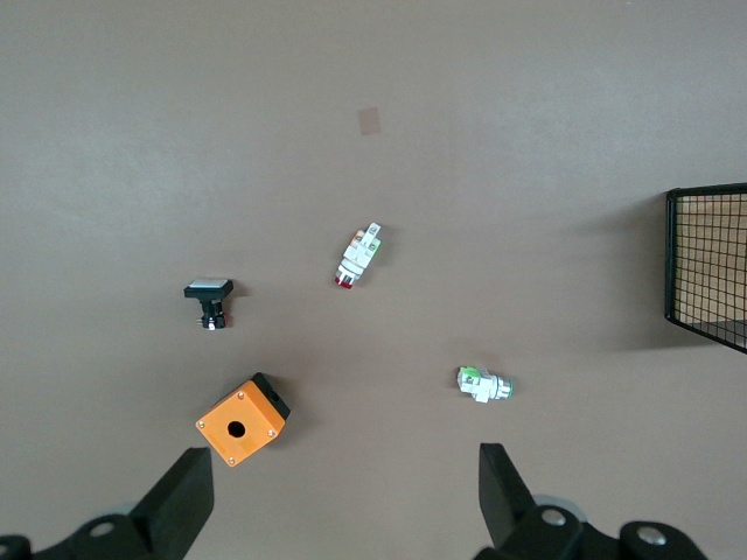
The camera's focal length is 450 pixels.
The side of the gripper that the orange box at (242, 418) is on is the left.
Aligning the fingers with the red button, as seen in the wrist camera, takes a vertical move of 65 millimetres up.
Along the gripper's pointing direction, the red button lies ahead of the fingertips by 365 millimetres.
Along the gripper's pointing direction, the orange box lies ahead of the fingertips by 360 millimetres.
